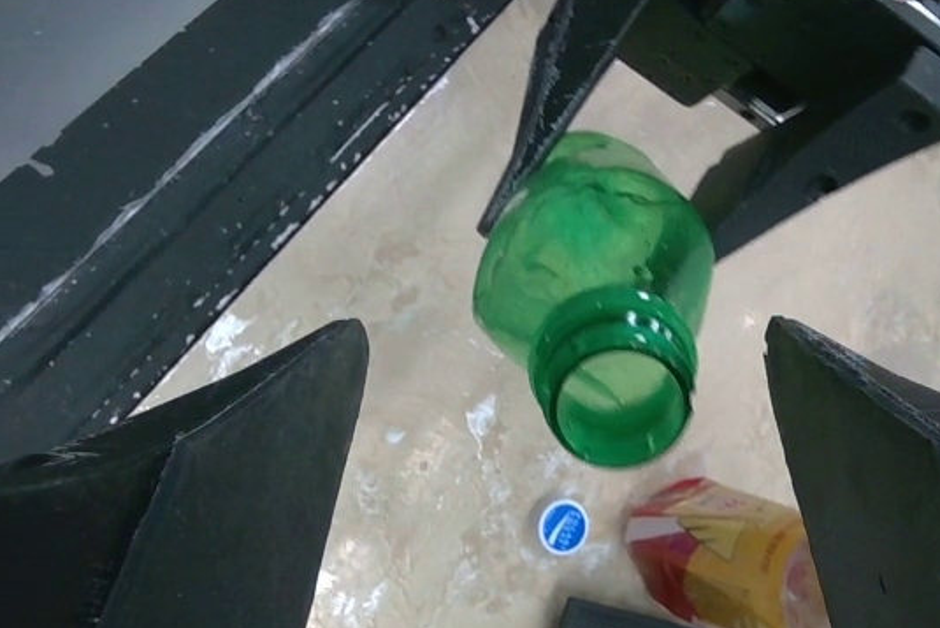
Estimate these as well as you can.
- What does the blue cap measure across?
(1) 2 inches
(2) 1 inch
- (2)
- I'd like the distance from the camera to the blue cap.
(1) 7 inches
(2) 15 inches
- (2)
